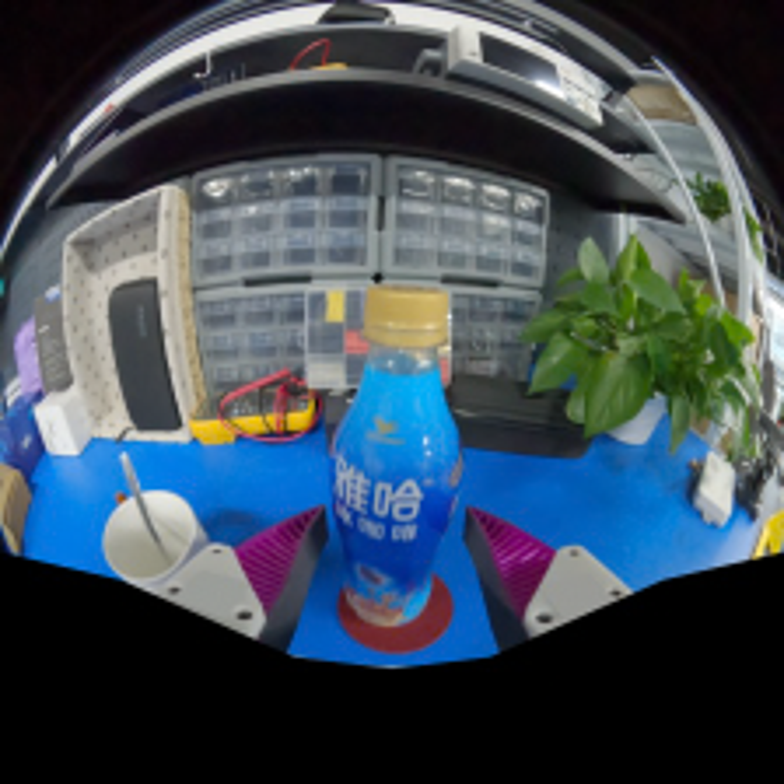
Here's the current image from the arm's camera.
> After swapping the blue plastic bottle at pixel [397, 453] with the green plant at pixel [624, 334], is the blue plastic bottle at pixel [397, 453] on the right or left side of the green plant at pixel [624, 334], as seen by the camera?
Right.
> A robot must reject the incorrect claim about distance to the camera. Which does it reject: the green plant at pixel [624, 334] is nearer or the blue plastic bottle at pixel [397, 453] is nearer?
The green plant is nearer.
> If you cut the photo vertically between the green plant at pixel [624, 334] and the blue plastic bottle at pixel [397, 453], would the blue plastic bottle at pixel [397, 453] be on the left-hand piece?
Yes.
> Which is safer from a crop that removes the bottom part of the photo, the blue plastic bottle at pixel [397, 453] or the green plant at pixel [624, 334]?
The green plant.
> Suppose a haze effect is added that grows stronger toward the bottom of the picture; which of the blue plastic bottle at pixel [397, 453] or the green plant at pixel [624, 334] looks hazier?
The blue plastic bottle.
